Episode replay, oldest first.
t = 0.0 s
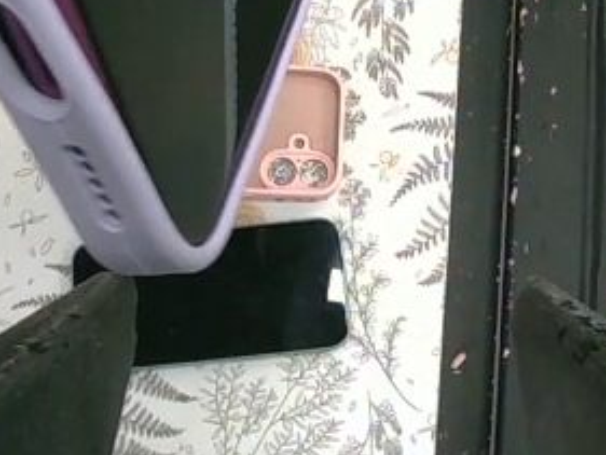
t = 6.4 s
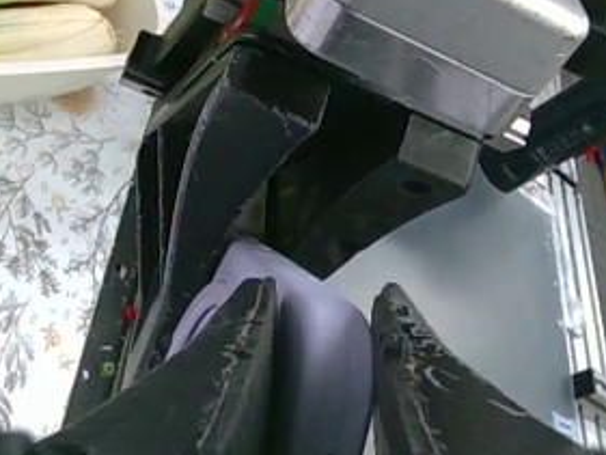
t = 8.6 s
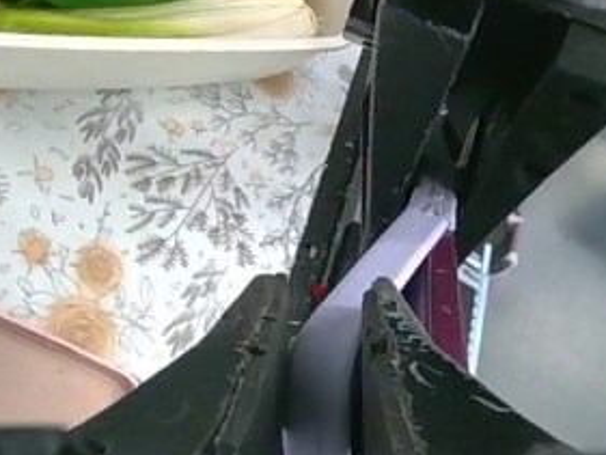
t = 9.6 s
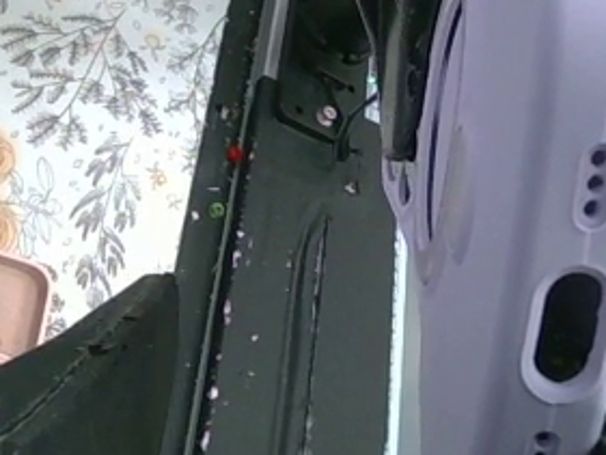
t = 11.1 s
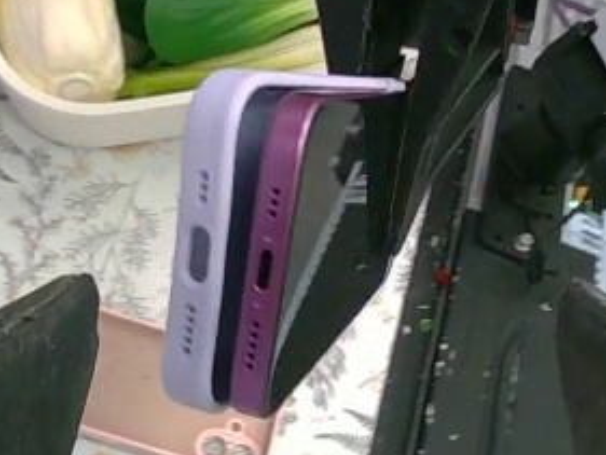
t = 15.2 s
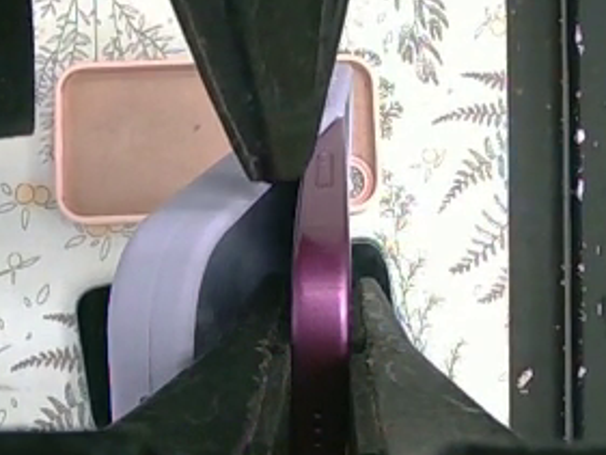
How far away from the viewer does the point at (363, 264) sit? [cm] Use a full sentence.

The depth of the point at (363, 264) is 38.9 cm.

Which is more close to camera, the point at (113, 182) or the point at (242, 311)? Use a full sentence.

Checking the point at (113, 182) against the point at (242, 311), the one with less depth is the point at (242, 311).

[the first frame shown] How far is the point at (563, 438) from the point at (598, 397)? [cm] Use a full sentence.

A string stretched from the point at (563, 438) to the point at (598, 397) would measure 1.8 cm.

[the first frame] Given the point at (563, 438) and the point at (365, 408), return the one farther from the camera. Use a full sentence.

Checking the point at (563, 438) against the point at (365, 408), the farther from the camera turns out to be the point at (365, 408).

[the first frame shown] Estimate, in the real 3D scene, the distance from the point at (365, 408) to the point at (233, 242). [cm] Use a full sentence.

From the point at (365, 408) to the point at (233, 242) it is 11.3 cm.

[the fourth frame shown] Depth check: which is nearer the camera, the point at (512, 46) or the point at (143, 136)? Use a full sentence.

Of the point at (143, 136) and the point at (512, 46), the one nearer the lens is the point at (512, 46).

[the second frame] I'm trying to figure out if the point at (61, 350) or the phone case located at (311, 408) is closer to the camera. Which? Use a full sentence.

Of the point at (61, 350) and the phone case located at (311, 408), the shallower in depth is the phone case located at (311, 408).

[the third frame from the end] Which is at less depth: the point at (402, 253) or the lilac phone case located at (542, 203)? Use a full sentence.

Of the point at (402, 253) and the lilac phone case located at (542, 203), the camera is closer to the lilac phone case located at (542, 203).

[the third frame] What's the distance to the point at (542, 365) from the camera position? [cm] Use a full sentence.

The estimated depth of the point at (542, 365) from the camera is 66.3 cm.

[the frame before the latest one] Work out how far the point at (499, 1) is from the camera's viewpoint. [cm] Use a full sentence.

Looking through the camera, the point at (499, 1) is about 24.9 cm away.

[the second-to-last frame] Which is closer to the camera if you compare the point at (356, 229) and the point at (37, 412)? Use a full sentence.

Between the point at (37, 412) and the point at (356, 229), the nearer to the camera turns out to be the point at (37, 412).

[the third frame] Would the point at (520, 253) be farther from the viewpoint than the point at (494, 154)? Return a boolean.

True

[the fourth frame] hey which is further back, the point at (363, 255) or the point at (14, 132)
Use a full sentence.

Between the point at (363, 255) and the point at (14, 132), the one lying at greater depth is the point at (363, 255).

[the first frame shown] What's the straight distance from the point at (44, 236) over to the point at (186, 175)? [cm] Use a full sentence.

The 3D distance between the point at (44, 236) and the point at (186, 175) comes to 39.0 cm.

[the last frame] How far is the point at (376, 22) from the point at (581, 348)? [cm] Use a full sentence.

The 3D distance between the point at (376, 22) and the point at (581, 348) comes to 18.6 cm.

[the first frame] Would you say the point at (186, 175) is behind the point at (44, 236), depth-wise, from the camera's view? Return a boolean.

False

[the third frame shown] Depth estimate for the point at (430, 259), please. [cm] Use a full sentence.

The z-distance from the camera to the point at (430, 259) is 19.7 cm.

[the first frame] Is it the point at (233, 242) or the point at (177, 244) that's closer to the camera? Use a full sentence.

Between the point at (177, 244) and the point at (233, 242), the nearer to the camera turns out to be the point at (177, 244).

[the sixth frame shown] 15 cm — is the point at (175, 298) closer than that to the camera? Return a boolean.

True

